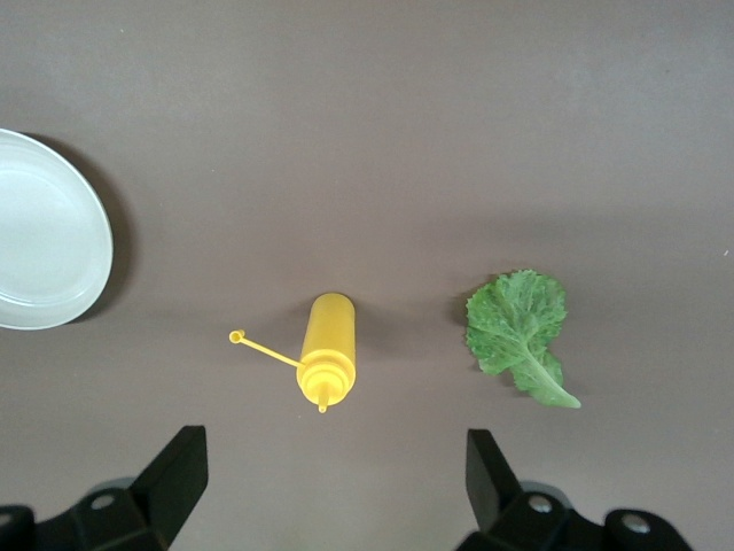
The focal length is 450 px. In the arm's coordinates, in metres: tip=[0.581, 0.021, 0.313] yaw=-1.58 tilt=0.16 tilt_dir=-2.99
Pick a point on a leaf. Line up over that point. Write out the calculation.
Leaf: pixel (516, 316)
Where the gripper would land: (348, 254)
Offset right in the image ≈ 0.177 m
Offset up in the image ≈ -0.065 m
Image right, in the arm's axes = (cos(yaw), sin(yaw)) = (cos(-1.58), sin(-1.58)) = (-0.009, -1.000)
Image up, in the arm's axes = (-sin(yaw), cos(yaw)) = (1.000, -0.009)
Move = offset right * image right + offset up * image up = 0.177 * (-0.009, -1.000) + (-0.065) * (1.000, -0.009) = (-0.067, -0.176) m
Target = tip + move = (0.581, 0.021) + (-0.067, -0.176) = (0.514, -0.155) m
Distance to move = sqrt((-0.067)^2 + (-0.176)^2) = 0.188 m
Lined up to begin with (within 0.02 m)? 0.188 >= 0.02, so no
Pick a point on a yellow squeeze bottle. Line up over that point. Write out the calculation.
Yellow squeeze bottle: pixel (325, 370)
Where the gripper would land: (348, 254)
Offset right in the image ≈ -0.017 m
Offset up in the image ≈ -0.057 m
Image right, in the arm's axes = (cos(yaw), sin(yaw)) = (cos(-1.58), sin(-1.58)) = (-0.009, -1.000)
Image up, in the arm's axes = (-sin(yaw), cos(yaw)) = (1.000, -0.009)
Move = offset right * image right + offset up * image up = -0.017 * (-0.009, -1.000) + (-0.057) * (1.000, -0.009) = (-0.057, 0.018) m
Target = tip + move = (0.581, 0.021) + (-0.057, 0.018) = (0.524, 0.039) m
Distance to move = sqrt((-0.057)^2 + 0.018^2) = 0.060 m
Lined up to begin with (within 0.02 m)? 0.060 >= 0.02, so no
